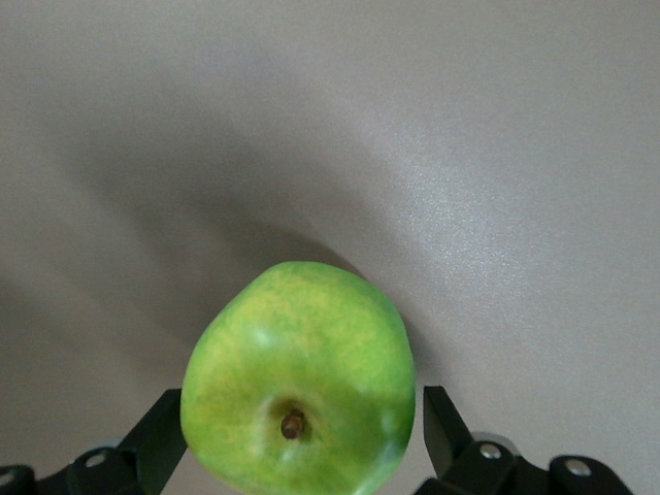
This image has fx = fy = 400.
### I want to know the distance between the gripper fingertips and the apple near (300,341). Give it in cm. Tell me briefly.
About 5.6 centimeters straight-line.

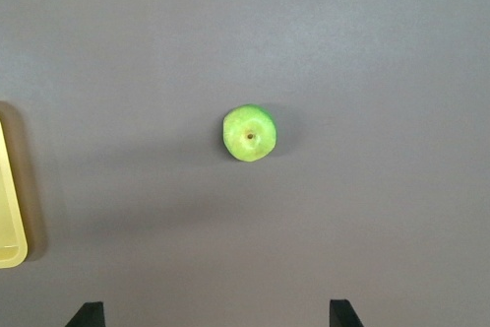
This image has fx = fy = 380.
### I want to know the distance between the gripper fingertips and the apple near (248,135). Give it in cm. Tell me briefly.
About 36.8 centimeters straight-line.

